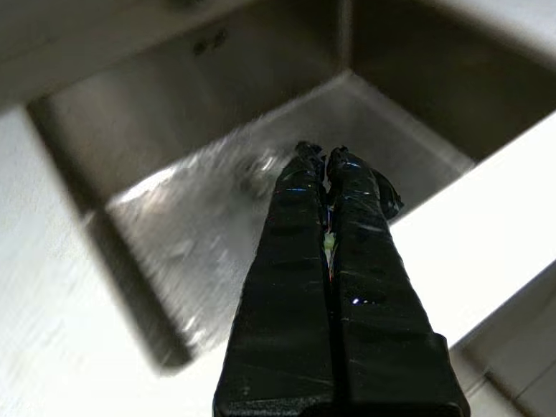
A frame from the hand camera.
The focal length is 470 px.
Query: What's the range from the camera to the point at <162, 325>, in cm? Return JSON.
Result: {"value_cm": 58.1}
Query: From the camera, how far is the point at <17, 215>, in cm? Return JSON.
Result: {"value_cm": 44.1}
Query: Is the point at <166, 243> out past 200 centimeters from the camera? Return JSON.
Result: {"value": false}
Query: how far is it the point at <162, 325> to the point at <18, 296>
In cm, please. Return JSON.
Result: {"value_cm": 22.1}
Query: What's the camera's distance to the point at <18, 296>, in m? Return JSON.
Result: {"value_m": 0.385}
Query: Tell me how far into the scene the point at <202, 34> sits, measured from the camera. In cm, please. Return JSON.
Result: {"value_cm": 62.9}
